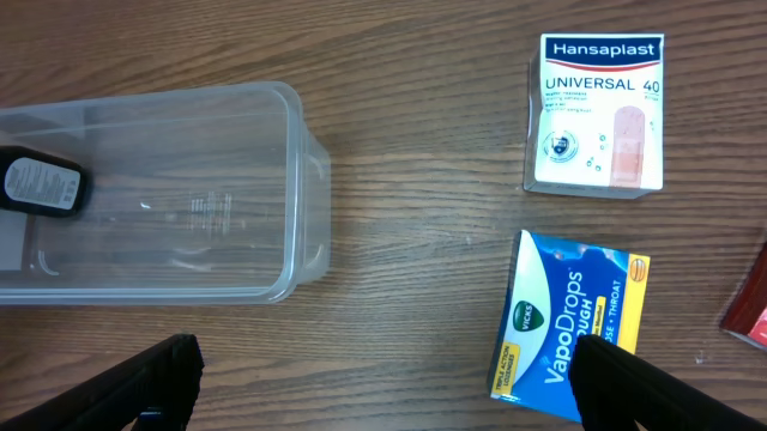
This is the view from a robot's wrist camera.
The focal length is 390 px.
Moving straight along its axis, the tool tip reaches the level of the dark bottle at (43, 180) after 227 millimeters.
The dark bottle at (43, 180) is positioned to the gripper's left.
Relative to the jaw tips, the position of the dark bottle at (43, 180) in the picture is higher.
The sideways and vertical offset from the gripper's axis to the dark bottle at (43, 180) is 280 millimeters to the left and 36 millimeters down.
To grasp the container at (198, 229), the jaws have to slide left.
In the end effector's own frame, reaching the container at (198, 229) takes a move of 161 millimeters to the left, 83 millimeters down and 231 millimeters forward.
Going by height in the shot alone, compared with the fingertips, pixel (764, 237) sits higher.
